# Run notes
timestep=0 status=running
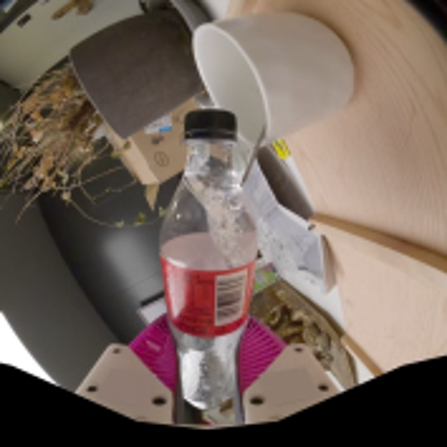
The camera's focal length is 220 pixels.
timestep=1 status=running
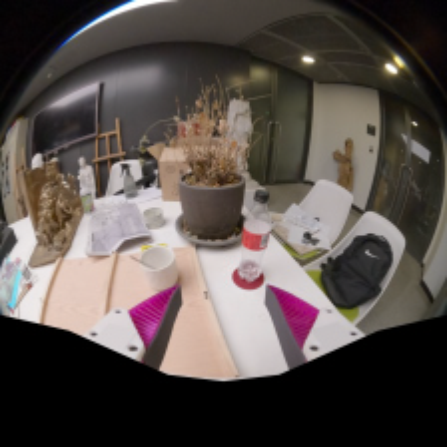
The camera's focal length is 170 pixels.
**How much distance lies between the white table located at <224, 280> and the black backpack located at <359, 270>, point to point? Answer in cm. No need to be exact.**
69

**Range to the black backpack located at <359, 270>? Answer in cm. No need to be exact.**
63

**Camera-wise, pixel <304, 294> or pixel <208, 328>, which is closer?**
pixel <208, 328>

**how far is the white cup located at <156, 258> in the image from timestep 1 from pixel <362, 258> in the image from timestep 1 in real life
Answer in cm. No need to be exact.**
91

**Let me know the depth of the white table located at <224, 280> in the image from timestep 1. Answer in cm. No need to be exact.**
45

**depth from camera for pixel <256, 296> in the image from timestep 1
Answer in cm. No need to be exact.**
41

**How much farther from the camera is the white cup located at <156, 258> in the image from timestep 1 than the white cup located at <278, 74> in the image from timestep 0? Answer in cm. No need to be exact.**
35

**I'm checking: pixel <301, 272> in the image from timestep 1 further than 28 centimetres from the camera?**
yes

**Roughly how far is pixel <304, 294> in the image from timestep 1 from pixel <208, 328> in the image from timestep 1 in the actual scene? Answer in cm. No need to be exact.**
27

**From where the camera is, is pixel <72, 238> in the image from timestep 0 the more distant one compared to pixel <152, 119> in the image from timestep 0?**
yes

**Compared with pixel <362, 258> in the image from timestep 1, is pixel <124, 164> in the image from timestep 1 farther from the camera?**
yes

